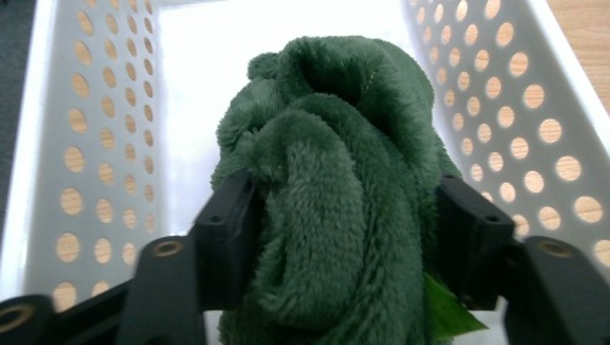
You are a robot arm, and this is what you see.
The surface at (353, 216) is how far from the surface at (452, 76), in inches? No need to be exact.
It comes to 5 in.
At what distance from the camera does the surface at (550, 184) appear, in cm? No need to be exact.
The depth is 11 cm.
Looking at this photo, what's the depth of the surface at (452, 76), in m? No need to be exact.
About 0.16 m from the camera.
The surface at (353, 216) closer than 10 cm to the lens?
Yes.
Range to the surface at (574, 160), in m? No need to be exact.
Its depth is about 0.10 m.
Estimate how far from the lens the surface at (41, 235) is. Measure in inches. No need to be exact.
The depth is 3 in.
